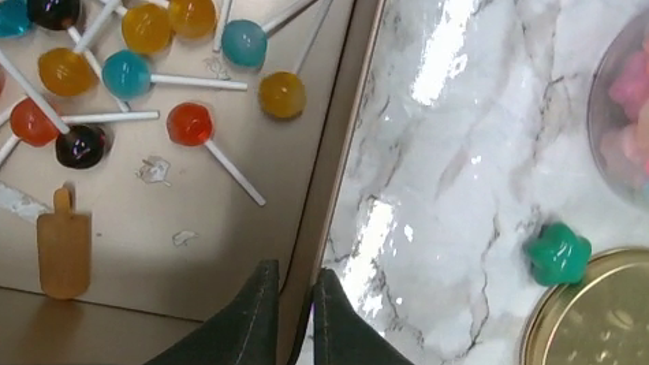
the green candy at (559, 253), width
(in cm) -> 2.2
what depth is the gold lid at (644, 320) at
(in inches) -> 8.0
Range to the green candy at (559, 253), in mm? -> 194
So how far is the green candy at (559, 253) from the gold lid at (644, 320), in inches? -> 1.9
